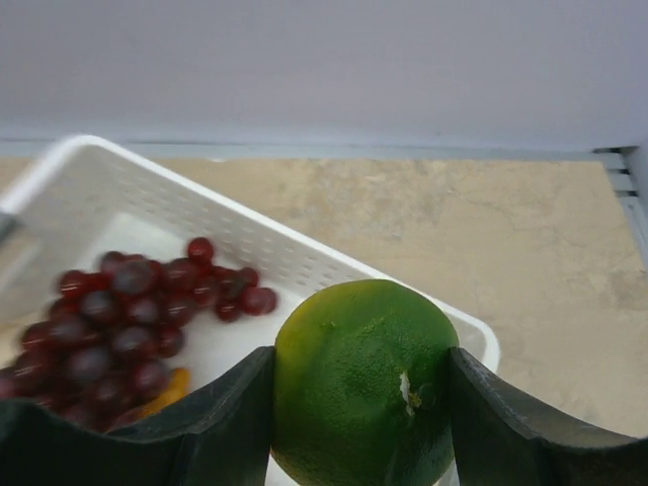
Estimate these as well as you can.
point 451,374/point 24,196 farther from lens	Point 24,196.
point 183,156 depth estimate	38.4 cm.
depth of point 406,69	34.1 cm.
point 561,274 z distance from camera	39.1 cm.
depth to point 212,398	9.5 cm.
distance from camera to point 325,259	28.0 cm.
